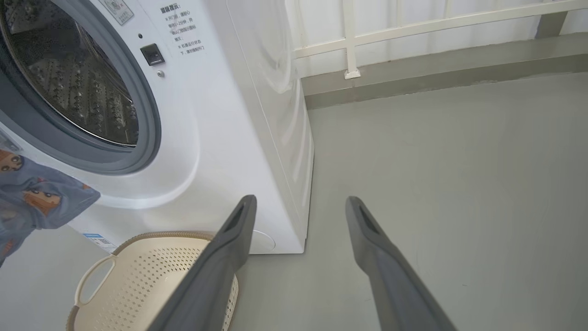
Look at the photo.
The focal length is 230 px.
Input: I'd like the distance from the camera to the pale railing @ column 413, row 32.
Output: Around 92.5cm.
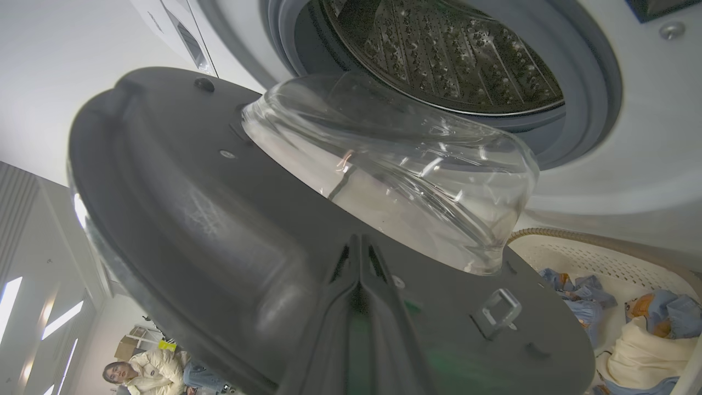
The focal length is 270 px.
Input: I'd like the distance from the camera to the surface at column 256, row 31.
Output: Around 27.9cm.
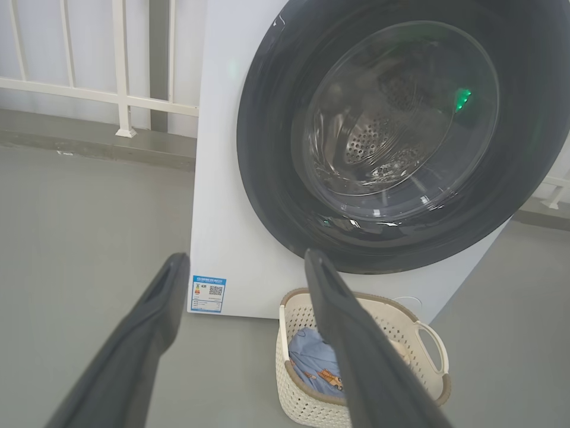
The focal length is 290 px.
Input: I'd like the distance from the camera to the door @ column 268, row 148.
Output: Around 41.0cm.
